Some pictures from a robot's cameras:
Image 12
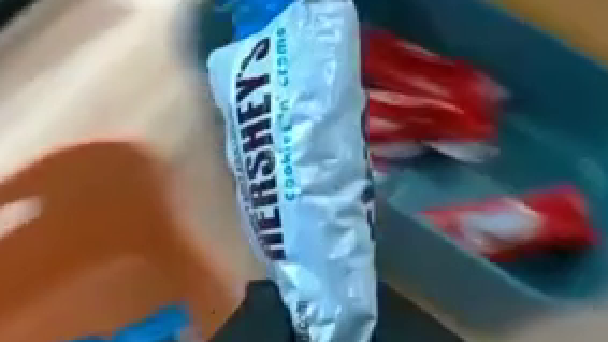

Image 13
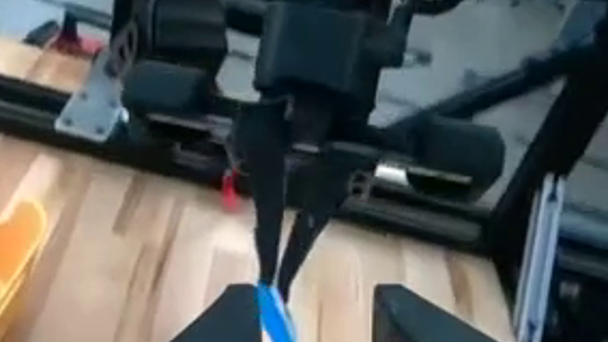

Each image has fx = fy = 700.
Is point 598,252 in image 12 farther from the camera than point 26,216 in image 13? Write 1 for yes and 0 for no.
0
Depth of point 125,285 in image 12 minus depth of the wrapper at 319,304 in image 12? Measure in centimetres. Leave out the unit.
21.3
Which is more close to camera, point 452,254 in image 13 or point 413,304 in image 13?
point 413,304 in image 13
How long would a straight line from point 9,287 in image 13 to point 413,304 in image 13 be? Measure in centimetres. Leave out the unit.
35.0
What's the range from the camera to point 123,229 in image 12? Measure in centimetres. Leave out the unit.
29.2
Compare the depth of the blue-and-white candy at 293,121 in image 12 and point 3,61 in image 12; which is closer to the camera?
blue-and-white candy at 293,121 in image 12
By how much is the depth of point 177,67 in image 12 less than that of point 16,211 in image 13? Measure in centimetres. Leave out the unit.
8.3
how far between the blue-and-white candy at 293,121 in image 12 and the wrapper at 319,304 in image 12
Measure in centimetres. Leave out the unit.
2.5
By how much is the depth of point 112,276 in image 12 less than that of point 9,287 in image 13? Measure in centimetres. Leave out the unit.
8.4
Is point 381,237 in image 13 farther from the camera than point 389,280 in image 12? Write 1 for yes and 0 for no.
1
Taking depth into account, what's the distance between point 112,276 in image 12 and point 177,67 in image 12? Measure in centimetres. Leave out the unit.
12.5
